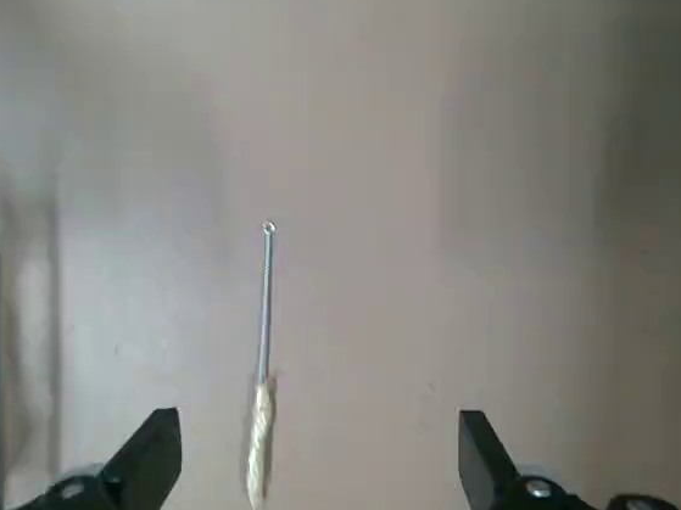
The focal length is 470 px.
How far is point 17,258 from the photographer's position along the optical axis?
32.1 centimetres

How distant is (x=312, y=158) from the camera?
0.982 feet

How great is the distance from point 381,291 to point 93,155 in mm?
208

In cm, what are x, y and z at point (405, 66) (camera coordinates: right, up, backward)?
(4.0, 11.6, -28.7)

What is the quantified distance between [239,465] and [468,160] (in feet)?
0.864

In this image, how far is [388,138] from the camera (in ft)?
0.967

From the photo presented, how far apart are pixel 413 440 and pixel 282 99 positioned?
0.803ft

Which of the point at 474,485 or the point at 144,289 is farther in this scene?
the point at 144,289

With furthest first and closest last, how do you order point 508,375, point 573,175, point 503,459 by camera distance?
point 508,375 > point 573,175 > point 503,459

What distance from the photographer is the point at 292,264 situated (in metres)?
0.311

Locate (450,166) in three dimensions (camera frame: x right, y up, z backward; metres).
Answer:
(0.069, 0.056, -0.295)

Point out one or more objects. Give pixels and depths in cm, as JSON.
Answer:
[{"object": "test tube brush", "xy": [261, 369], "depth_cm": 32.4}]

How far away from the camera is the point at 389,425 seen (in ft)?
1.071

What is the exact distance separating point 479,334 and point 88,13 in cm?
32.3

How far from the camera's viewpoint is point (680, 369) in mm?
308

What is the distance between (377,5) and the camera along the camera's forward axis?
28.2 centimetres

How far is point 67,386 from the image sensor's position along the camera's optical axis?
0.335 m

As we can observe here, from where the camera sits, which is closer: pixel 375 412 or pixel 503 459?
pixel 503 459
